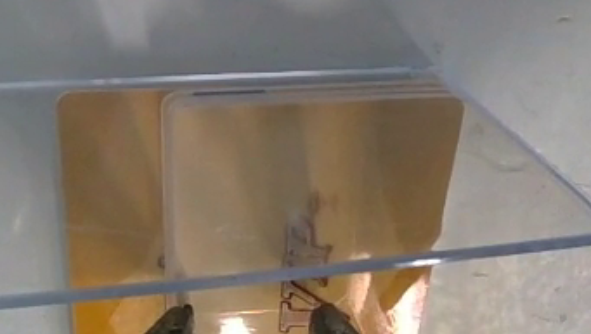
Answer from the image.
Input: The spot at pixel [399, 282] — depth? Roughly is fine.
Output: about 16 centimeters
